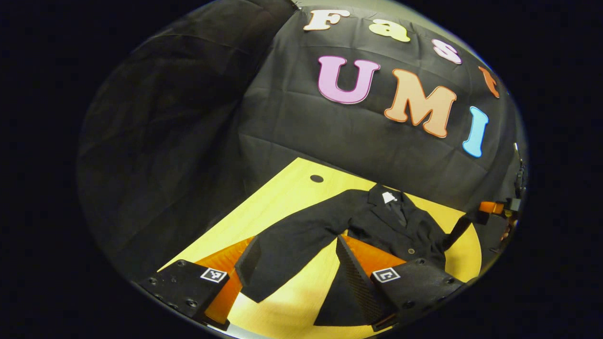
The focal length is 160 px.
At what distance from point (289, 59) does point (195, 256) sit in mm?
993

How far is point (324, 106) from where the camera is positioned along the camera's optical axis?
26.04 inches

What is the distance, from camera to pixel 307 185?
0.501 meters

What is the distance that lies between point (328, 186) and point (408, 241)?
1.114 feet

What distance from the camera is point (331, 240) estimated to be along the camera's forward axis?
1.007ft

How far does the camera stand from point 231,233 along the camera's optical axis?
0.277m

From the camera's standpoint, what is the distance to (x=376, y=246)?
277 millimetres

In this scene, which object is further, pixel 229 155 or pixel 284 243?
pixel 229 155

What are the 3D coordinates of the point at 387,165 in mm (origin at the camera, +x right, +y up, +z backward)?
(389, 21, -610)

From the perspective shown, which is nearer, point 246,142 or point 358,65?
point 358,65

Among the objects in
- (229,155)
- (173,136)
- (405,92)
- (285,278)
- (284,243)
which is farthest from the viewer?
(229,155)

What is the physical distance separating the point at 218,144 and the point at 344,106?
0.643m

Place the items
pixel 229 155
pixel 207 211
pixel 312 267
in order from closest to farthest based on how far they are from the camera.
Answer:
1. pixel 312 267
2. pixel 207 211
3. pixel 229 155

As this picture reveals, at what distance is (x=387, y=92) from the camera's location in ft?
1.637

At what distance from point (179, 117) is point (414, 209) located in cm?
91.6

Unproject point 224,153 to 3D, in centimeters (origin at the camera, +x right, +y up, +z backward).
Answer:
(-41.8, 10.1, -74.2)

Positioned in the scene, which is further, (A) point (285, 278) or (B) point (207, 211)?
(B) point (207, 211)

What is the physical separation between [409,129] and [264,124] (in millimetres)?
726

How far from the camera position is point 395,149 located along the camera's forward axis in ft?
1.869

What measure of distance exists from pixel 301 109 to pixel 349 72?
0.331 meters

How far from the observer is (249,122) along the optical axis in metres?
0.791

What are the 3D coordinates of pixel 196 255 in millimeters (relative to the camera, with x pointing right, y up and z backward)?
(-208, -194, -198)

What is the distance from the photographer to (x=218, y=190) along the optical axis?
0.750 m
